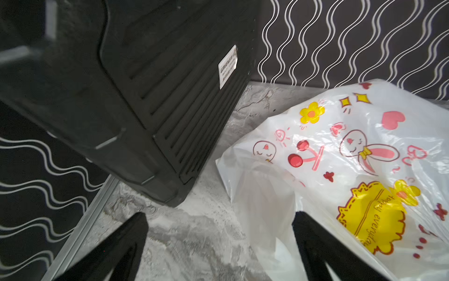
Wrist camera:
How far from the tips of my gripper is the plastic bag @ (x=346, y=159), in m? Tell me briefly.
Distance from the fingertips to the plastic bag @ (x=346, y=159): 0.265 meters.
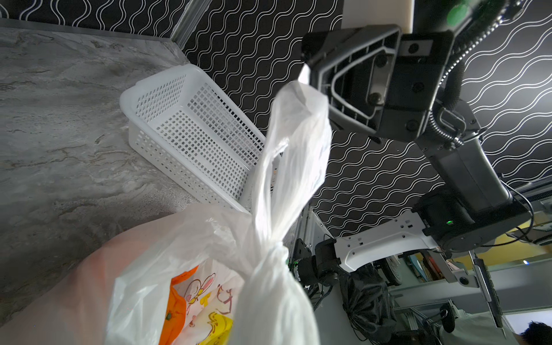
How far from the tips of my gripper is the bag @ (x=365, y=292), in m? Tell me briefly.
Distance from the fingertips to the bag @ (x=365, y=292): 0.042 meters.
